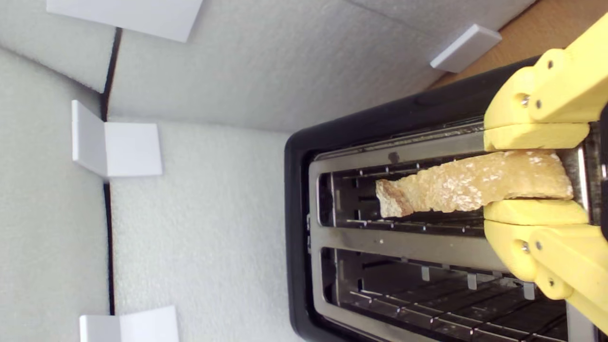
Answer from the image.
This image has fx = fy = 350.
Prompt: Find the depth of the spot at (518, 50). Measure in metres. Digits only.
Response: 0.472

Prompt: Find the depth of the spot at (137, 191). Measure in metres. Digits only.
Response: 0.455

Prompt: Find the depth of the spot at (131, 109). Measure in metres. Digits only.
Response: 0.480

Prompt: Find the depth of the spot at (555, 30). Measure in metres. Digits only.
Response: 0.433

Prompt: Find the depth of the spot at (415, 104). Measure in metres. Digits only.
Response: 0.288

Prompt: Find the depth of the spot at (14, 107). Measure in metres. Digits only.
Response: 0.339

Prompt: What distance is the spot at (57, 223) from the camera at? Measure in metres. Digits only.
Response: 0.344

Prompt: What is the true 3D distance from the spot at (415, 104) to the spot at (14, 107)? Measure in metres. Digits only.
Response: 0.374

